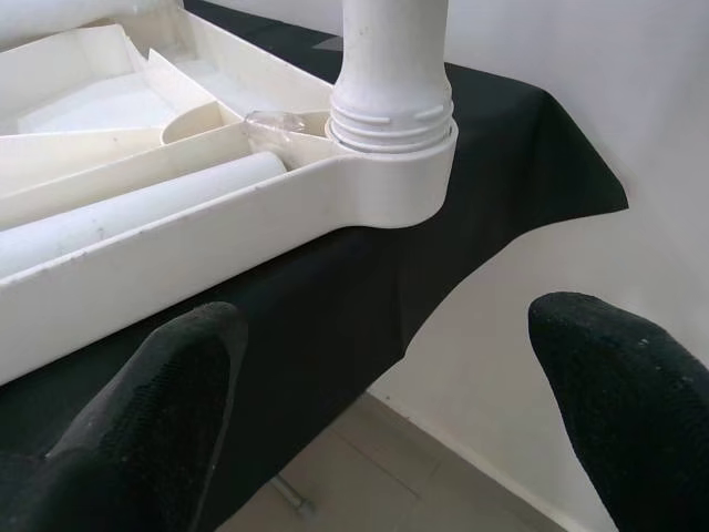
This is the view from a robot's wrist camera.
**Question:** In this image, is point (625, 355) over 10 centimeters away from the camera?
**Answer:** No.

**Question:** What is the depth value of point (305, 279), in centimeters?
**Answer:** 21.6

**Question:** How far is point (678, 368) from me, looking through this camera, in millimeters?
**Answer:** 67

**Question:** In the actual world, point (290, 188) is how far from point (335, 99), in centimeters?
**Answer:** 5.0

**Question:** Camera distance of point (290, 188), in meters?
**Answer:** 0.188

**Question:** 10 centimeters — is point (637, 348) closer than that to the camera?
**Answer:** Yes.

